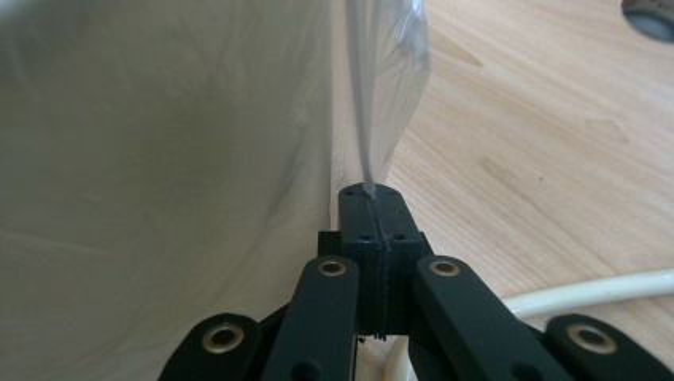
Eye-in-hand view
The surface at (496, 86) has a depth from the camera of 0.193 m.
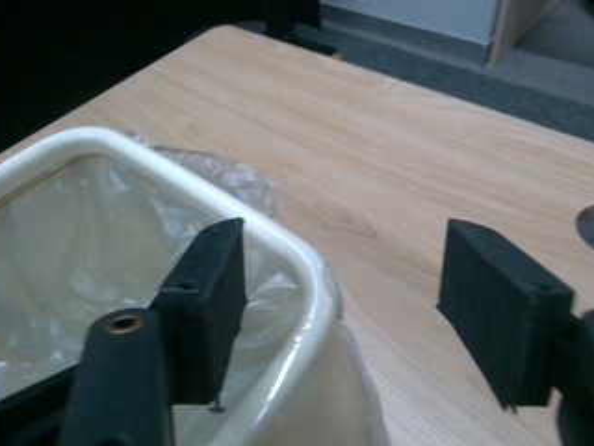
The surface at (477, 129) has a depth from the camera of 0.367 m.
